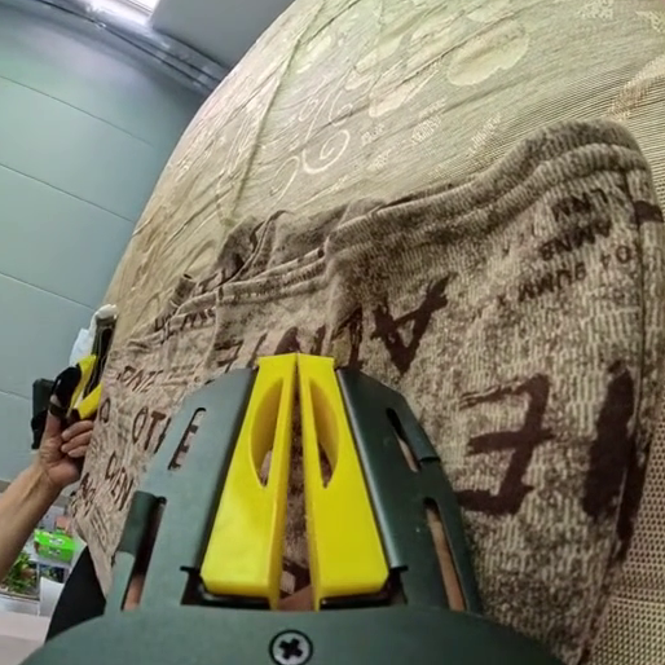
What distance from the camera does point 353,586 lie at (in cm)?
5.5

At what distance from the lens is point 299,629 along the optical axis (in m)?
0.043

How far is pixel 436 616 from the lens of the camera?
1.77 inches

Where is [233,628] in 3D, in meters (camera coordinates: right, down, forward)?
(-0.014, 0.044, 0.042)

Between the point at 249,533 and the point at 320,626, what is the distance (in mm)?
25

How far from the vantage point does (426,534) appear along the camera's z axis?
0.065 metres

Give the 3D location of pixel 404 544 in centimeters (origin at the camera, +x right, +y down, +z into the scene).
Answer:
(1.5, 4.1, 6.3)

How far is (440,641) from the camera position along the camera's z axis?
4.1 centimetres

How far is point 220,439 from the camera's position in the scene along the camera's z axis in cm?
8.3

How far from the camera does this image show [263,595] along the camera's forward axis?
0.175 feet

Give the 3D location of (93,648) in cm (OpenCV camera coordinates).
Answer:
(-3.7, 4.8, 3.4)

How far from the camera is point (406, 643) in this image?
4.1cm

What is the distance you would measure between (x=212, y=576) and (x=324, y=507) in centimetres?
2.7

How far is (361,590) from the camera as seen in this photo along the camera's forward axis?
5.5cm
